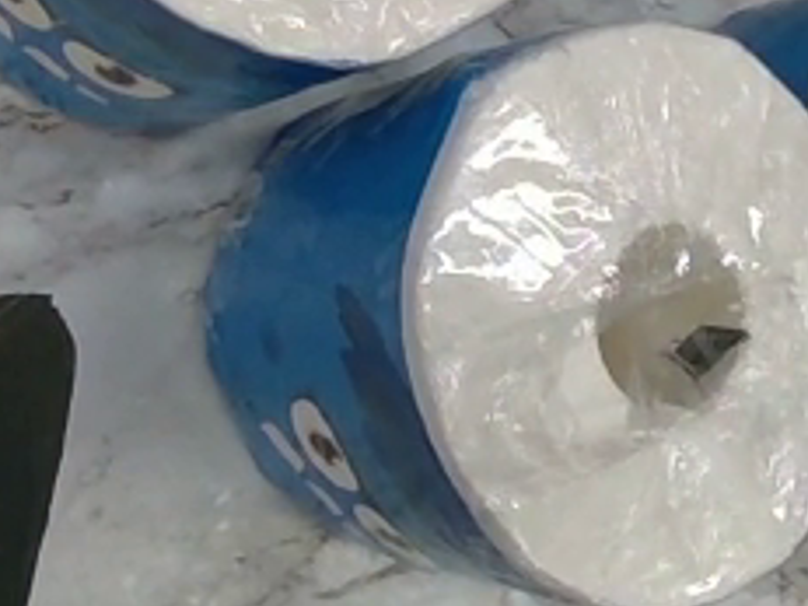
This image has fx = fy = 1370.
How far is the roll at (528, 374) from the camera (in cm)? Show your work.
Actual size ≈ 10.2 cm
Opposite edges: (474, 572), (623, 29)
Apparent size = √((623 − 474)² + (572 − 29)²) = 563 px
Distance from the camera = focal length × actual size / apparent size = 1370 × 10.2 / 563 = 24.8 cm
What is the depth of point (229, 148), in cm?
31.7
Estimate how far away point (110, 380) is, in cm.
30.0
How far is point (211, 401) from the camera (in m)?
0.31
